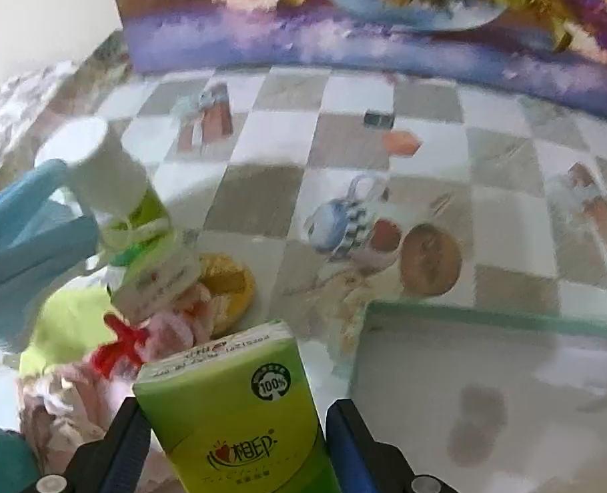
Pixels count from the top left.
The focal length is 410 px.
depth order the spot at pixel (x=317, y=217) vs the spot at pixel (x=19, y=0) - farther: The spot at pixel (x=19, y=0).
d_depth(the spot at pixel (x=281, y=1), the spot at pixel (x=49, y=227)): 19.8 cm.
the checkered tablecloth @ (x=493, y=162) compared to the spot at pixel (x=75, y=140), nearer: The spot at pixel (x=75, y=140).
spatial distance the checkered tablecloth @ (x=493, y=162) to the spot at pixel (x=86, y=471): 31.5 cm.
